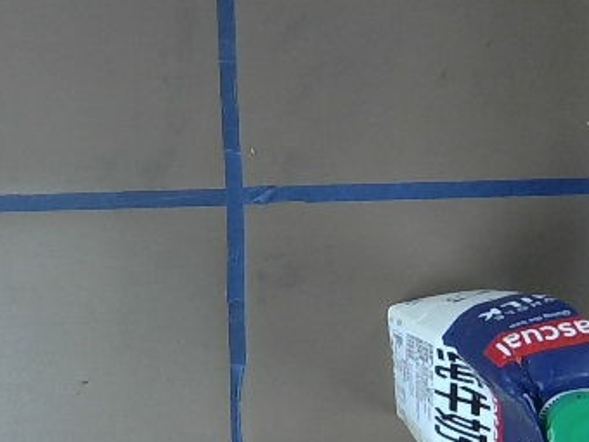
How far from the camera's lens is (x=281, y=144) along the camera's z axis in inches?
18.83

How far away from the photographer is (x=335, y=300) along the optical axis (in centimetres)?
48.6

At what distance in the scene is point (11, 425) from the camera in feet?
1.571

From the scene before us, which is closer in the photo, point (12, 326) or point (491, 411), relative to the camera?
point (491, 411)

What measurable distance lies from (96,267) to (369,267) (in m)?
0.164

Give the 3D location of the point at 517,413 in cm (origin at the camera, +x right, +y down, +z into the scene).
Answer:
(8.7, 7.5, 31.1)

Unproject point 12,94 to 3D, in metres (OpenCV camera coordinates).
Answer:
(-0.161, -0.072, 0.467)

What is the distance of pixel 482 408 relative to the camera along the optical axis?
0.357 meters

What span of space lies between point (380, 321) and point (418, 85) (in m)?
0.141

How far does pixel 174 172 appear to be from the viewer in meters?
0.475

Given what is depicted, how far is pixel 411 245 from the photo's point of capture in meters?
0.487

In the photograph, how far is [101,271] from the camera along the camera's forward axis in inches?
18.75

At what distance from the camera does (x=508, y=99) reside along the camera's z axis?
485 millimetres

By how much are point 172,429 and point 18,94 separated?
8.56 inches

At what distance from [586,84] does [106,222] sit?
11.55 inches

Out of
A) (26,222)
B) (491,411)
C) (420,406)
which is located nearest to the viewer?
(491,411)

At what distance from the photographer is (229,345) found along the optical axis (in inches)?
19.06

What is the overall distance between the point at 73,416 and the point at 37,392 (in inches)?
1.04

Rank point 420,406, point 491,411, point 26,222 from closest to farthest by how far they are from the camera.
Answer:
point 491,411 → point 420,406 → point 26,222

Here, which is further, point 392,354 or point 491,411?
point 392,354

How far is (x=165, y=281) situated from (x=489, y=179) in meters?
0.202

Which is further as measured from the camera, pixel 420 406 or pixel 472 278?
pixel 472 278

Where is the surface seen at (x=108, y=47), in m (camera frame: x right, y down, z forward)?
(-0.106, -0.098, 0.468)
